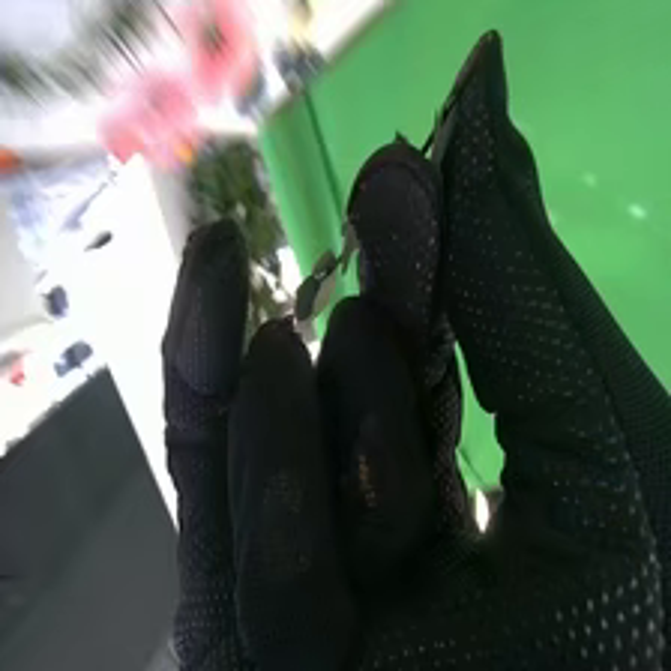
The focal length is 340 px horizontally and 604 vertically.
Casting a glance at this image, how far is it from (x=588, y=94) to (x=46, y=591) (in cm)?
142.3

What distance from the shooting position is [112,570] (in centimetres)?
65.7

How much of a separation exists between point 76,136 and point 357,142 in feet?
3.805

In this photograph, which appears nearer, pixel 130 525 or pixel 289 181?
pixel 130 525

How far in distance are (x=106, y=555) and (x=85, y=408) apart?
0.549 feet

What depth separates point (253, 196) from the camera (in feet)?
9.558

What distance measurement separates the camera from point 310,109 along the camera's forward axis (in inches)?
51.85

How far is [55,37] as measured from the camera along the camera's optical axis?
15.4 cm

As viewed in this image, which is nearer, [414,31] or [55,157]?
[55,157]

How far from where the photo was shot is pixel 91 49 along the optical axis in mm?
171

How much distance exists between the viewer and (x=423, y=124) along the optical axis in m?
1.214

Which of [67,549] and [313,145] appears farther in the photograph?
[313,145]

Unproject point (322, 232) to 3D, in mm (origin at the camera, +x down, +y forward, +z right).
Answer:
(-235, 1401, -70)

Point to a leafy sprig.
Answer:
(322, 286)

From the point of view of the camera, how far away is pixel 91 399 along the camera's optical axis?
26.59 inches

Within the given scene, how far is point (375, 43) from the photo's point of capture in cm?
120.8

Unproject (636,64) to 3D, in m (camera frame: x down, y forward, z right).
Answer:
(-0.411, 0.912, 0.807)

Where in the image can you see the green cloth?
(600,181)

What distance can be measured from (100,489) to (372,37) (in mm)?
1115
